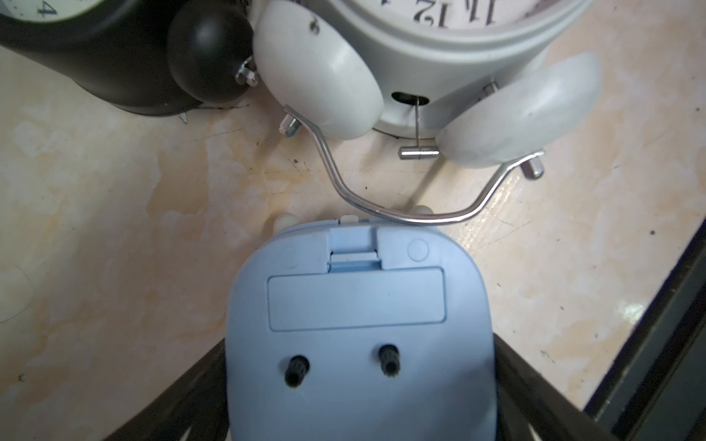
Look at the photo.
shift to point the jaws at the light blue alarm clock near [359, 324] (inches; count right and up as positive) = (+0.0, +0.8)
the white clock near [439, 65] left-right relation to gripper = right
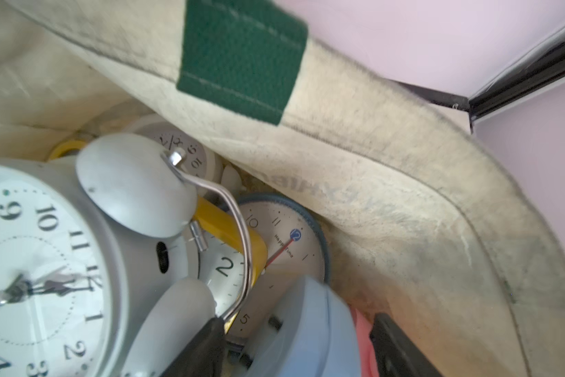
shift to point the jaws at the big white twin-bell clock near [43, 270] (inches; count right and up as positive) = (-4.0, +0.9)
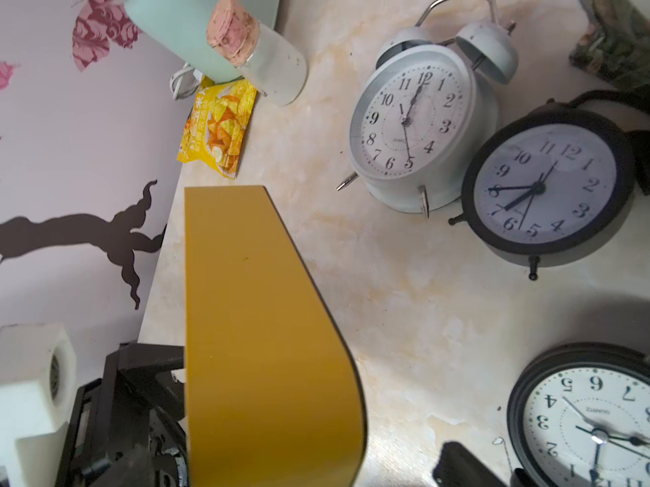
shift to point the jaws at the yellow casing near [270, 353] (inches; positive means right and up) = (-0.3, +1.4)
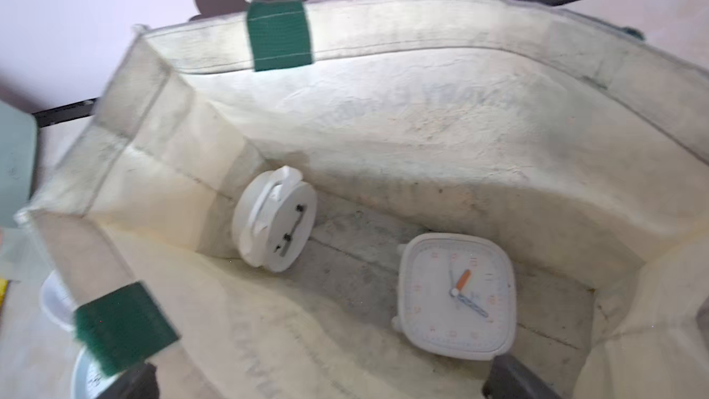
shift to point the jaws at the bag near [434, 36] (inches; count right and up as positive) = (+2.4, +2.5)
